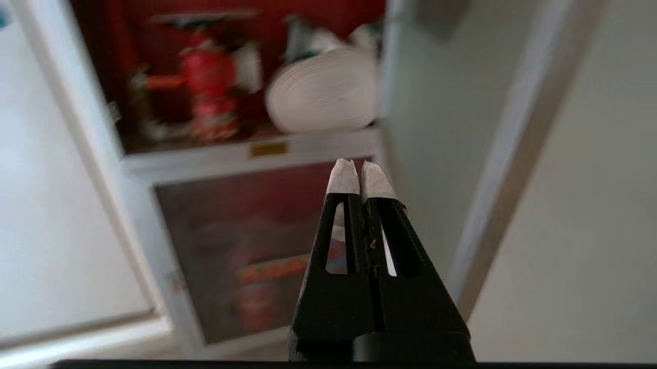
(1) I'd like the distance from the camera to the surface at 615,342. Answer in inches. Reply in plain English.
Solution: The surface at 615,342 sits 18in from the camera.
(2) Looking at this photo, would you say the surface at 550,292 is nearer to the camera than the hose? Yes or no? If it isn't there, say "unknown".
Solution: yes
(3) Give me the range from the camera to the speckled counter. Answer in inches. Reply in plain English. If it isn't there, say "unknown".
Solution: unknown
